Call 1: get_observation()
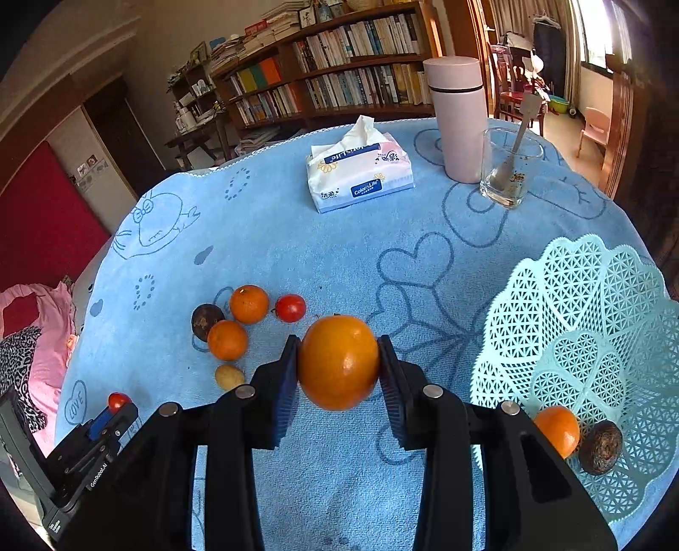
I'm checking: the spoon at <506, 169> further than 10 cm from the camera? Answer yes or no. Yes.
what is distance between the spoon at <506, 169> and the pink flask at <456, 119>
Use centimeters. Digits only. 7.8
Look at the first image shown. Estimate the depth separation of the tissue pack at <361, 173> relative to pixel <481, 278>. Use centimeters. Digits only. 8.0
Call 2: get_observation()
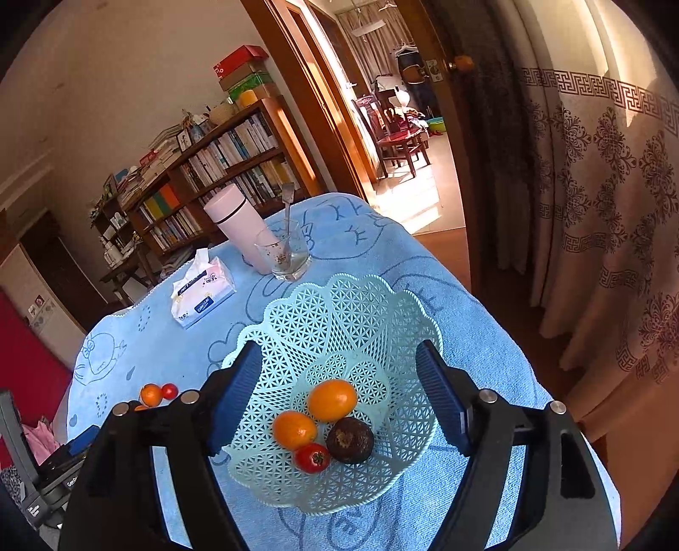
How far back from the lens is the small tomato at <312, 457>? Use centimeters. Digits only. 16.4
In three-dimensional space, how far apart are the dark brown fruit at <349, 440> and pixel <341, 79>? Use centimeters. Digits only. 290.1
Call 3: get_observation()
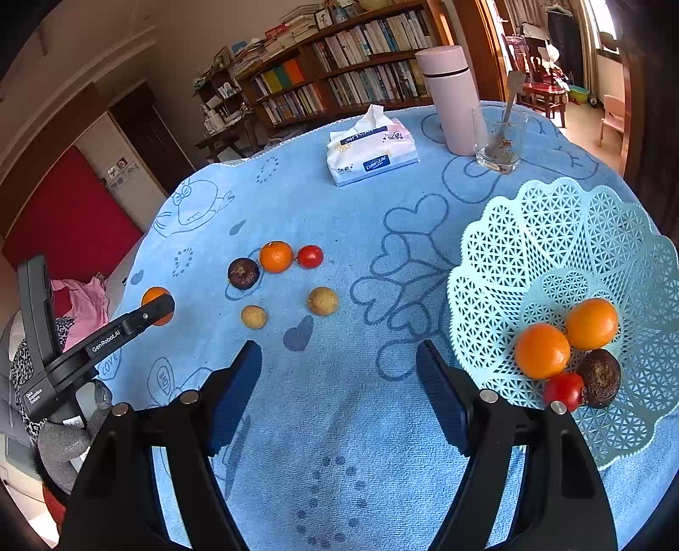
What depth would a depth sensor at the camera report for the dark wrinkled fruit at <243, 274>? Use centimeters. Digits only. 30.1
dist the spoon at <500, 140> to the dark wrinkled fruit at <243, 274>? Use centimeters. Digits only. 35.1
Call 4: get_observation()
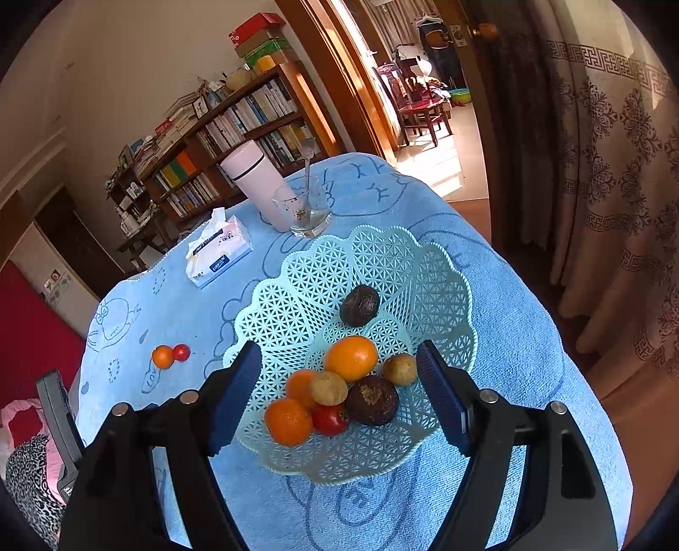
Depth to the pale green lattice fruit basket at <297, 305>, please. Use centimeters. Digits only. 27.1
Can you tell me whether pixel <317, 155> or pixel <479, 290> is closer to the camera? pixel <479, 290>
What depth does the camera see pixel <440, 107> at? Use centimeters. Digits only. 219.1
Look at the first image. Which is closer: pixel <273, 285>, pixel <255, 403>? pixel <255, 403>
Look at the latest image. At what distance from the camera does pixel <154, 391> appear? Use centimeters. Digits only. 30.8
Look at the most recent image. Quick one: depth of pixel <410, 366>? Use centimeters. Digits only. 17.4
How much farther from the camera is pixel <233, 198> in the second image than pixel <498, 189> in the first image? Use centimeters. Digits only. 11.3
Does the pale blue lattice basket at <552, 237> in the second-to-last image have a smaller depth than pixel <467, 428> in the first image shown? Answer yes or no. No.
